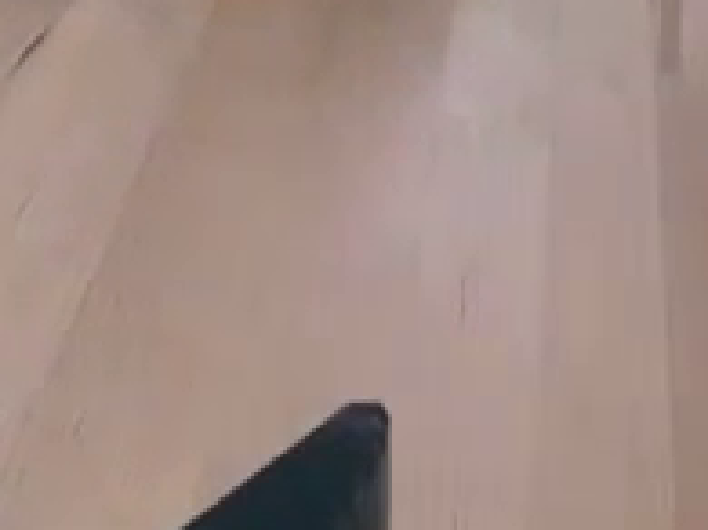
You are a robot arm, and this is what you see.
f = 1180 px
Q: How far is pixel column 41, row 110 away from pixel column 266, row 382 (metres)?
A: 0.125 m
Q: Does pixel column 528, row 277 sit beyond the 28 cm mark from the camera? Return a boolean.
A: true
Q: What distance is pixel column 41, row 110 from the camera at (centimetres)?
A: 39.3 cm
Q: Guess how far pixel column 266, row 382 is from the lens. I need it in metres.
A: 0.338 m
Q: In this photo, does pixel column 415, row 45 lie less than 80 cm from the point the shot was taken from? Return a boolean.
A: true
